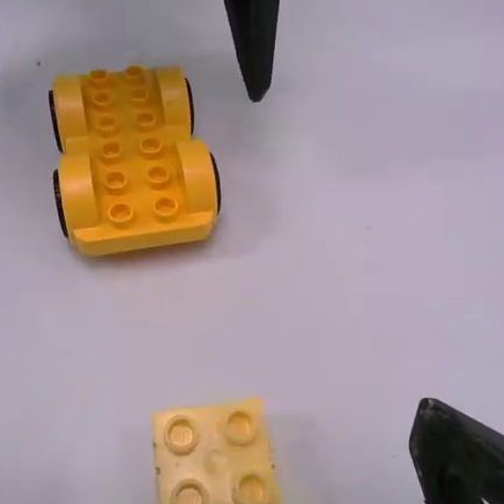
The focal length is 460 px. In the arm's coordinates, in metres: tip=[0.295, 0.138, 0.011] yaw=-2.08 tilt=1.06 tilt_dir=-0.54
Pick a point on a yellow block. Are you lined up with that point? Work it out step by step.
Yellow block: at (216, 486)
Where the gripper would land if it went straight down: (186, 457)
Gap right in the picture ≈ 0.007 m
Gap up in the picture ≈ -0.007 m
Picture right, in the arm's axes = (cos(yaw), sin(yaw)) = (cos(-2.08), sin(-2.08)) = (-0.487, -0.873)
Picture up, in the arm's axes = (-sin(yaw), cos(yaw)) = (0.873, -0.487)
Move = gap right × picture right + gap up × picture up = 0.007 × (-0.487, -0.873) + (-0.007) × (0.873, -0.487) = (-0.010, -0.003) m
New position = tip + move = (0.295, 0.138) + (-0.010, -0.003) = (0.285, 0.135) m
Length of the move = √((-0.010)² + (-0.003)²) = 0.010 m
Lined up (within 0.02 m)? 0.010 < 0.02, so yes
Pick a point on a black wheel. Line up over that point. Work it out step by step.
Black wheel: at (57, 191)
Where the gripper would land if it went straight down: (186, 457)
Gap right in the picture ≈ -0.047 m
Gap up in the picture ≈ 0.089 m
Picture right, in the arm's axes = (cos(yaw), sin(yaw)) = (cos(-2.08), sin(-2.08)) = (-0.487, -0.873)
Picture up, in the arm's axes = (-sin(yaw), cos(yaw)) = (0.873, -0.487)
Move = gap right × picture right + gap up × picture up = -0.047 × (-0.487, -0.873) + 0.089 × (0.873, -0.487) = (0.101, -0.002) m
New position = tip + move = (0.295, 0.138) + (0.101, -0.002) = (0.396, 0.136) m
Length of the move = √(0.101² + (-0.002)²) = 0.101 m
Already lined up (within 0.02 m)? 0.101 ≥ 0.02, so no
